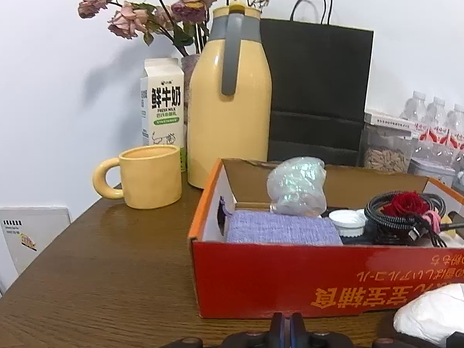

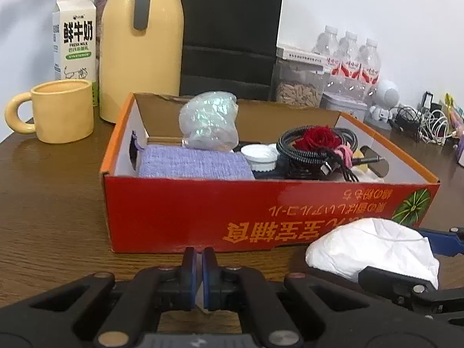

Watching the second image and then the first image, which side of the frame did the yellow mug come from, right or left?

left

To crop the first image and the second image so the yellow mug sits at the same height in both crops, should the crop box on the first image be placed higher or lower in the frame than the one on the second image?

lower

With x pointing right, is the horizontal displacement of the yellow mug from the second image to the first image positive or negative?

positive

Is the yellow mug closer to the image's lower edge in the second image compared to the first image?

no

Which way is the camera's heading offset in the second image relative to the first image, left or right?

right

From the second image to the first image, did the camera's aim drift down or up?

up

